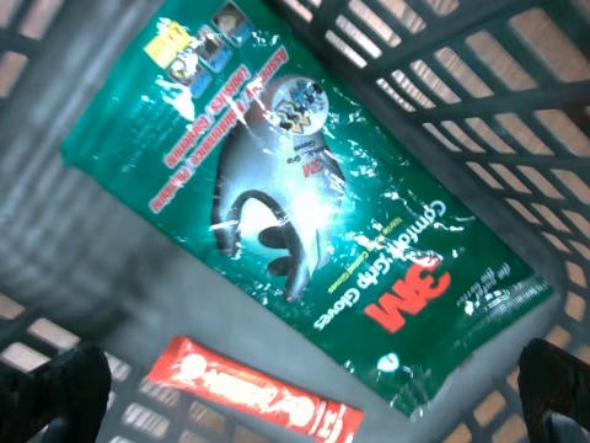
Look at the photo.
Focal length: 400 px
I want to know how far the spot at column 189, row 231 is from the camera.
Relative to the camera, the spot at column 189, row 231 sits at a depth of 236 mm.
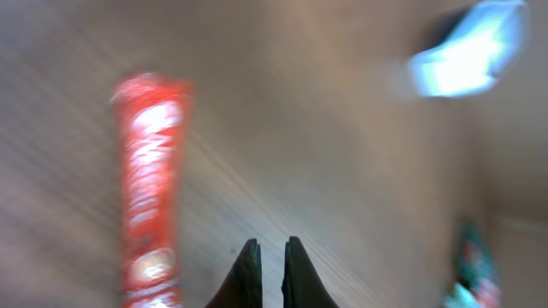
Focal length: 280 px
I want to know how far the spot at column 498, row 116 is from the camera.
Relative to the camera, the spot at column 498, row 116 sits at a depth of 642 mm.
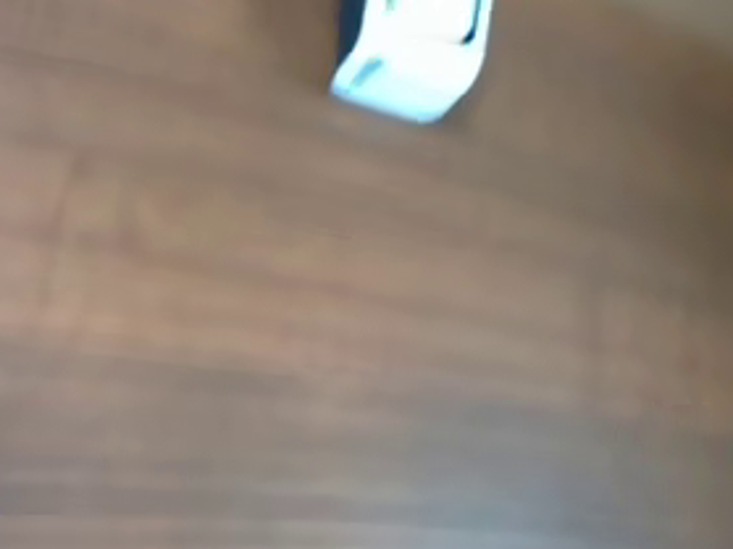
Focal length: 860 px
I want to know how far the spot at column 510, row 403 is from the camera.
Relative to the camera, the spot at column 510, row 403 sits at a depth of 563 mm.
